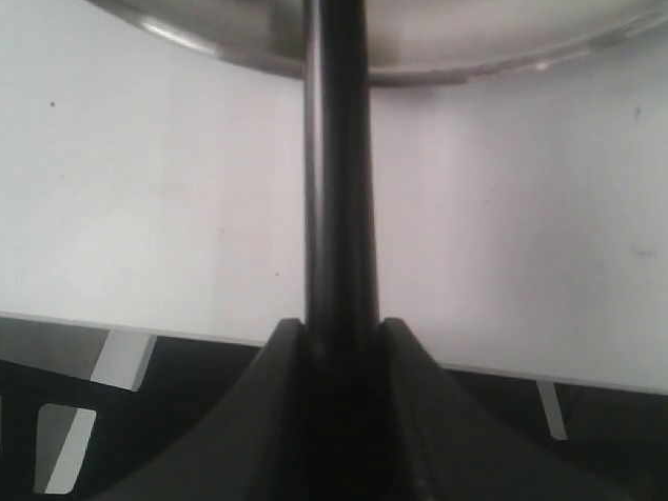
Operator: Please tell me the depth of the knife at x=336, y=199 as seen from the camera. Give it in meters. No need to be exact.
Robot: It's 0.10 m away.
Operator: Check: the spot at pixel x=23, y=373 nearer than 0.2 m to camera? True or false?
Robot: false
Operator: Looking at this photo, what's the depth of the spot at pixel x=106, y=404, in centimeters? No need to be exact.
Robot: Its depth is about 33 cm.
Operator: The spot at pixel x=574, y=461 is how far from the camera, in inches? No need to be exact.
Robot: 14 in.
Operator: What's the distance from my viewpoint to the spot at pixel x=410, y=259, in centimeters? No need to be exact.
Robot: 13 cm.
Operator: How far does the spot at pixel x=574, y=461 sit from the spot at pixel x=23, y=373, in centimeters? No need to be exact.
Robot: approx 34 cm
